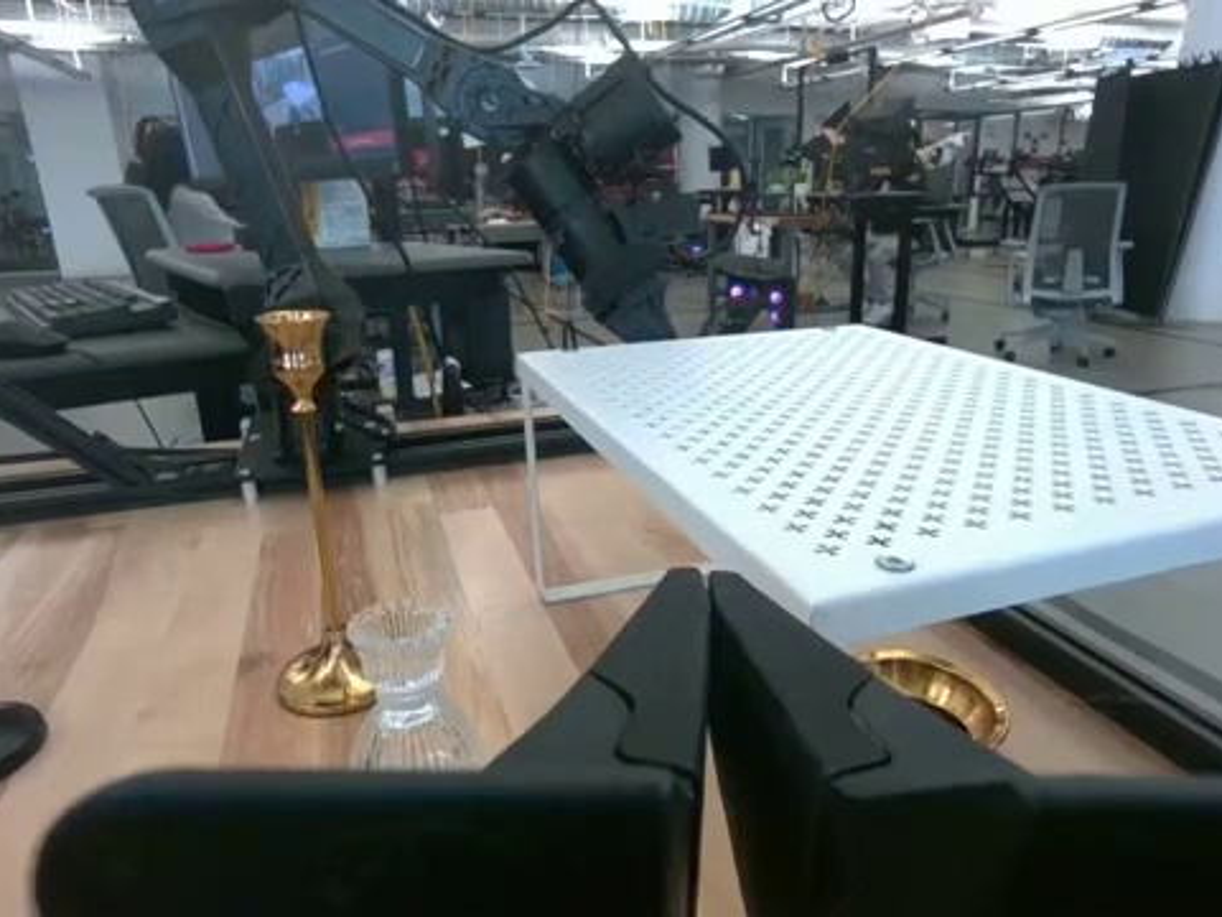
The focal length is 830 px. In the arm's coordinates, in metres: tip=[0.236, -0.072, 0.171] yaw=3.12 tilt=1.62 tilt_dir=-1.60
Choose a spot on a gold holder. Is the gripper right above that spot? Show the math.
Gold holder: pixel (927, 678)
Where the gripper would land: below the image
Gap right in the image ≈ 0.135 m
Gap up in the image ≈ 0.260 m
Image right, in the arm's axes = (cos(yaw), sin(yaw)) = (cos(3.12), sin(3.12)) = (-1.000, 0.022)
Image up, in the arm's axes = (-sin(yaw), cos(yaw)) = (-0.022, -1.000)
Move = gap right × image right + gap up × image up = 0.135 × (-1.000, 0.022) + 0.260 × (-0.022, -1.000) = (-0.141, -0.257) m
Goal = tip + move = (0.236, -0.072) + (-0.141, -0.257) = (0.095, -0.329) m
Length of the move = √((-0.141)² + (-0.257)²) = 0.293 m
Lined up (within 0.02 m)? 0.293 ≥ 0.02, so no
